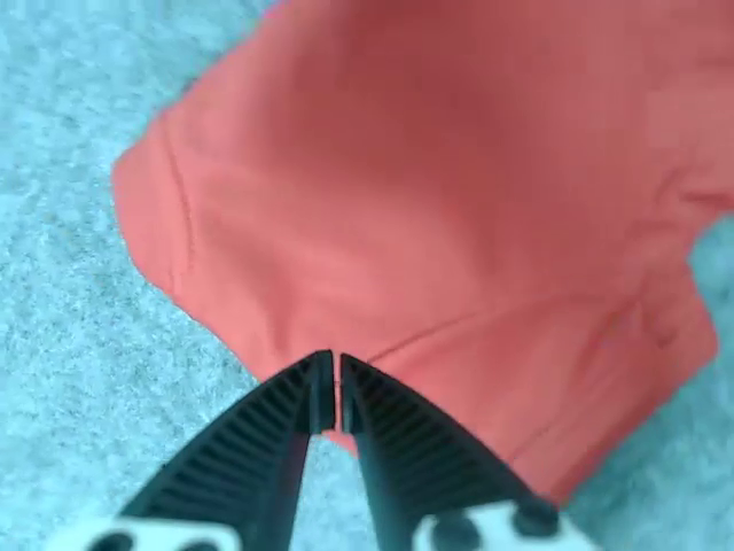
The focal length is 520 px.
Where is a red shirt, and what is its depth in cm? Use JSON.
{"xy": [436, 219], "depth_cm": 17.9}
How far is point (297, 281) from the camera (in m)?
0.190
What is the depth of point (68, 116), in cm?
20.3
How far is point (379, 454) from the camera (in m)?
0.095
